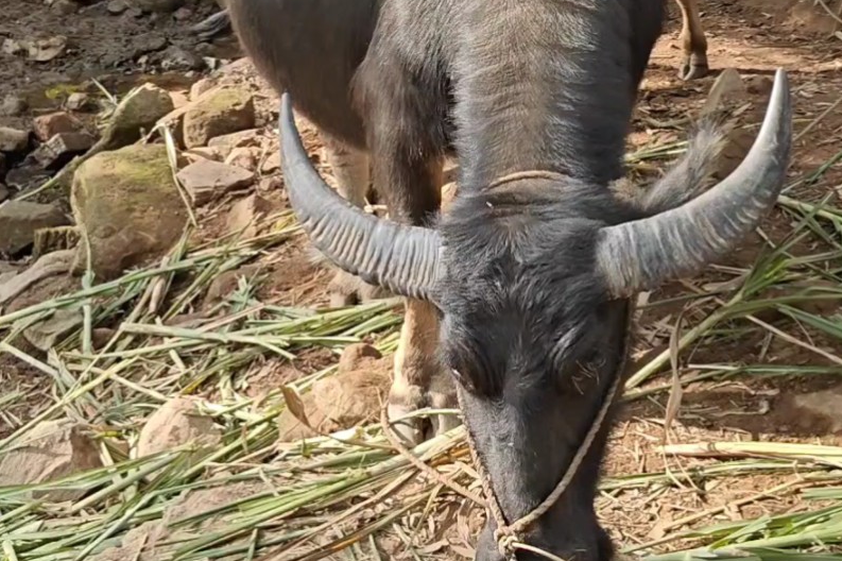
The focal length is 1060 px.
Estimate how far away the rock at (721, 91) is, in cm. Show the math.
Edge pixels: (730, 68), (709, 114)
Actual span ≈ 28.4 cm
Span in pixels = √((730 − 709)² + (114 − 68)²) = 51 px
Distance from the camera = focal length × actual span ÷ span in pixels = 1060 × 28.4 ÷ 51 = 590.3 cm
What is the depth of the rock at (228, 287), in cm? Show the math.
Edge pixels: (201, 304), (258, 268)
Actual span ≈ 36.1 cm
Span in pixels = √((258 − 201)² + (304 − 268)²) = 67 px
Distance from the camera = focal length × actual span ÷ span in pixels = 1060 × 36.1 ÷ 67 = 571.1 cm
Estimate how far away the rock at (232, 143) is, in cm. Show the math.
Edge pixels: (205, 147), (261, 130)
Actual span ≈ 38.6 cm
Span in pixels = √((261 − 205)² + (147 − 130)²) = 59 px
Distance from the camera = focal length × actual span ÷ span in pixels = 1060 × 38.6 ÷ 59 = 693.5 cm
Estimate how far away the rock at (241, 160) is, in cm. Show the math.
Edge pixels: (224, 159), (258, 159)
Actual span ≈ 21.5 cm
Span in pixels = 258 − 224 = 34 px
Distance from the camera = focal length × actual span ÷ span in pixels = 1060 × 21.5 ÷ 34 = 670.3 cm
